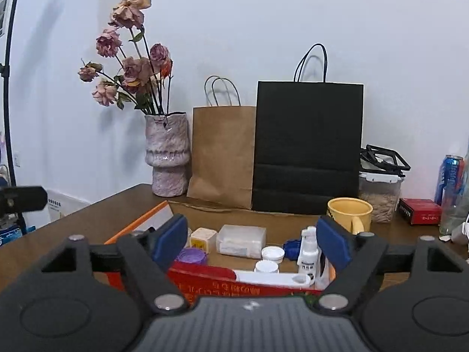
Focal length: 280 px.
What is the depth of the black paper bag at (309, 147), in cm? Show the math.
Real size ≈ 25.2 cm
Edge pixels: (254, 145), (360, 150)
Apparent size = √((360 − 254)² + (150 − 145)²) = 106 px
Depth = focal length × real size / apparent size = 280 × 25.2 / 106 = 66.6 cm
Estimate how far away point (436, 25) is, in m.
0.579
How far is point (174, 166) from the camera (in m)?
0.779
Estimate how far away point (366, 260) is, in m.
0.074
